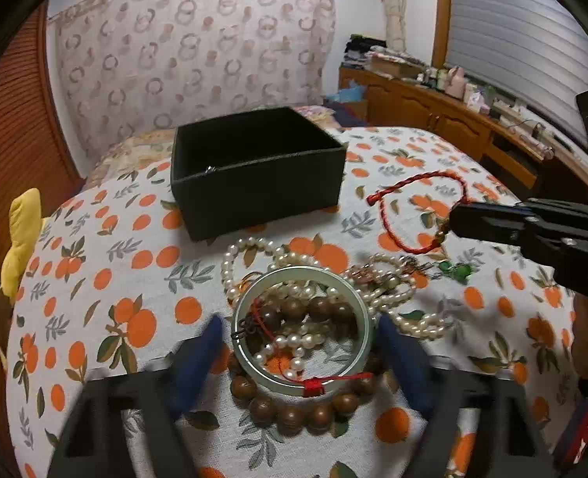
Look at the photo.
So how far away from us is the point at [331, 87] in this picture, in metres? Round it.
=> 2.0
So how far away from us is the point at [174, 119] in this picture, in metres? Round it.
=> 1.6
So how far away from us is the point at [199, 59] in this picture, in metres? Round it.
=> 1.4
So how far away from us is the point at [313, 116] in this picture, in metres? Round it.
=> 1.2
